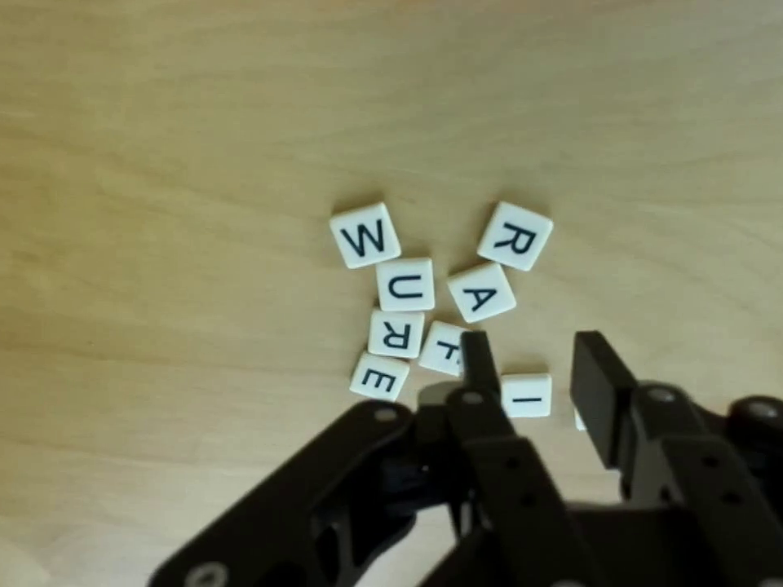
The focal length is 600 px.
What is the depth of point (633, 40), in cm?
16.2
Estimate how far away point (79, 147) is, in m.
0.18
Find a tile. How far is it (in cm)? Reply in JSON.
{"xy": [518, 231], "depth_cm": 18.9}
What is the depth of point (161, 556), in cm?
28.9
